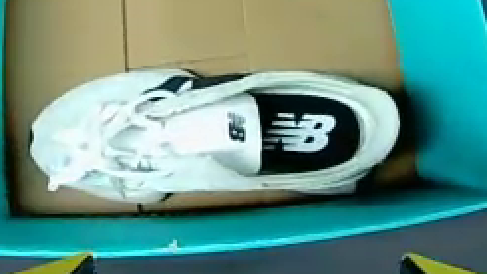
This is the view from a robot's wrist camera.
Prompt: To reach the black insole, which way would the shoe need to slide across the image, right or left?
Response: right

Prompt: Is the shoe too wide to go between the gripper's fingers at their full opening of 2 in?
Response: yes

